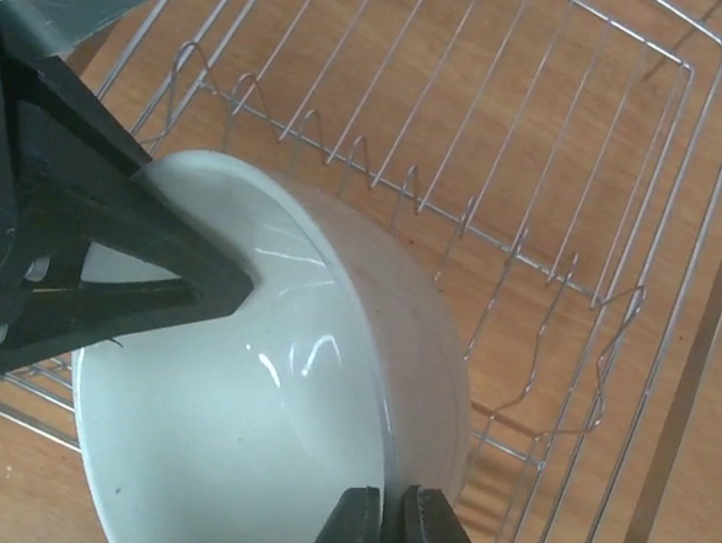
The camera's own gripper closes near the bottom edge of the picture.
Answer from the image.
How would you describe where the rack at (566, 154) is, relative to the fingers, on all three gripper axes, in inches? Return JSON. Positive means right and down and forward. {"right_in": 4.7, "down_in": -0.1, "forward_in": 13.2}
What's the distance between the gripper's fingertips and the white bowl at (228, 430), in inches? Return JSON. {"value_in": 3.4}
